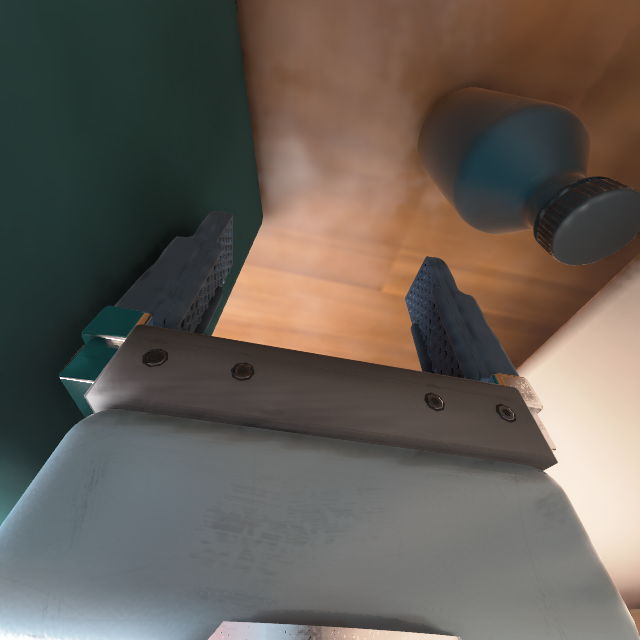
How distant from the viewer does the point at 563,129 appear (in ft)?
0.45

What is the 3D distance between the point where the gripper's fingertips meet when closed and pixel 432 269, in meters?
0.05

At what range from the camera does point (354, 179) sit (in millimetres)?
274

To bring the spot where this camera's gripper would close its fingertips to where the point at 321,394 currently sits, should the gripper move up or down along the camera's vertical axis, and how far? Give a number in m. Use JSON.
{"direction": "down", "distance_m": 0.047}

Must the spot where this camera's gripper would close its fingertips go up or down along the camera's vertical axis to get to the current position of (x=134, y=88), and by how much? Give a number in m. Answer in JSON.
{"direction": "up", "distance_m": 0.047}

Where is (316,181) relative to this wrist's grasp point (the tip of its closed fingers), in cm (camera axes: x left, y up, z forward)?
(0.7, 10.0, 12.6)

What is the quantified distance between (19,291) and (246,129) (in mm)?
213

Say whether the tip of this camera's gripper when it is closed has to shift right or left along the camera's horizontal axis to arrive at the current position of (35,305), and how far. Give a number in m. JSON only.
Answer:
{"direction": "left", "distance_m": 0.069}

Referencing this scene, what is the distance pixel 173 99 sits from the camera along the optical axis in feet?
0.40

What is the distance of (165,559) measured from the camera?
0.04 meters

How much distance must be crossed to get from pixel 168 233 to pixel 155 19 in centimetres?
7.6

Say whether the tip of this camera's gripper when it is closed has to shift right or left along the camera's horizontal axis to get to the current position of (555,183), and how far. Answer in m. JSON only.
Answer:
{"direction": "right", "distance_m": 0.098}

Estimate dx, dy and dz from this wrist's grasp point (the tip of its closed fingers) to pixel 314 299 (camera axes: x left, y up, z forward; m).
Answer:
(0.011, -0.005, 0.221)

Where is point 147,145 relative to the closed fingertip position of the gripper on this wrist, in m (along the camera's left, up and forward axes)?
(0.066, 0.032, -0.045)

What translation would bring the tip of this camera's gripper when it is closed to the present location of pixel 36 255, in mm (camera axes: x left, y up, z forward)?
(68, -16, -83)

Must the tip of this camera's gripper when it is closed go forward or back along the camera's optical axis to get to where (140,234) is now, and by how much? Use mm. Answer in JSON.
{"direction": "back", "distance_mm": 47}

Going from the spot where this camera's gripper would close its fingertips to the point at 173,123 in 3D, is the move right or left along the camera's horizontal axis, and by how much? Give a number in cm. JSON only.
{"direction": "left", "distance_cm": 6.5}

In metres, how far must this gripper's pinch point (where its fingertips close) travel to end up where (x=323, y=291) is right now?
0.21

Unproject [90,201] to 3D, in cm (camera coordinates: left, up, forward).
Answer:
(6.4, 3.3, 8.1)

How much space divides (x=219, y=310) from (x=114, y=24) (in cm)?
12.4
